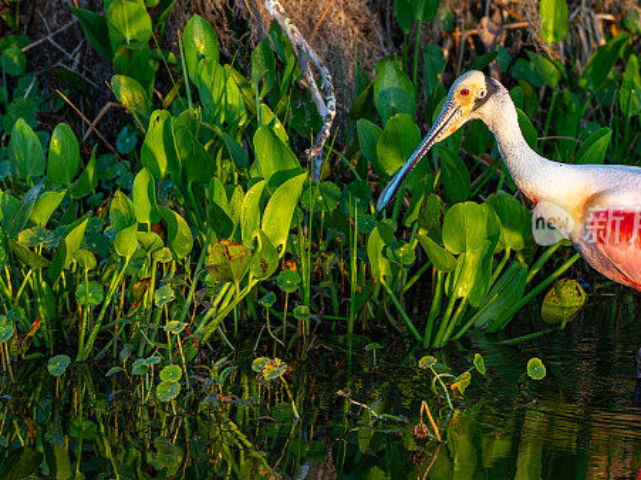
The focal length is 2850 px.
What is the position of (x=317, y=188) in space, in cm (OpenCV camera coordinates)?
(-1, -18, 995)

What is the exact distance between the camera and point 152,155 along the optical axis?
9640 millimetres

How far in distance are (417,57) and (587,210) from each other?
9.37 feet

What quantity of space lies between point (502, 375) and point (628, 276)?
0.71 m

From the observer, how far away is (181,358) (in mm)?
9044

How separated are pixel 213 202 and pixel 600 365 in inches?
61.0

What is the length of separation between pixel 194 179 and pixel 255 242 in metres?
0.60

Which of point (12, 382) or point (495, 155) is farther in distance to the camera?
point (495, 155)

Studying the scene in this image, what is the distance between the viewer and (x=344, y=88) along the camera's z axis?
12.1 metres

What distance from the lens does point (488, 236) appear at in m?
9.44

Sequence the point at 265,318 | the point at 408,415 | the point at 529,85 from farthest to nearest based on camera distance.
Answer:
the point at 529,85
the point at 265,318
the point at 408,415

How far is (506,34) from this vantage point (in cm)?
1364

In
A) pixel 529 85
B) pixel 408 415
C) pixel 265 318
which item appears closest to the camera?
pixel 408 415

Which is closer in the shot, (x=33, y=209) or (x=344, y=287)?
(x=33, y=209)

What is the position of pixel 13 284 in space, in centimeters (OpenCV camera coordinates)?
(-105, 15, 973)

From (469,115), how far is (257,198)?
1449mm

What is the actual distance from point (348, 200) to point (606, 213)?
955mm

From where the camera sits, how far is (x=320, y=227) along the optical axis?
406 inches

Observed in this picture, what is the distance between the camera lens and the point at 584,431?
8422 millimetres

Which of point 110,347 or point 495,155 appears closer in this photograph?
point 110,347

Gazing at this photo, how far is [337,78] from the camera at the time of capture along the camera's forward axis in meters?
12.2

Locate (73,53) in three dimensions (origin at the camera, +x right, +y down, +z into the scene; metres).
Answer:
(-1.11, -0.84, 12.84)

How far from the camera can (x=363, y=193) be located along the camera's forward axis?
10.3 metres
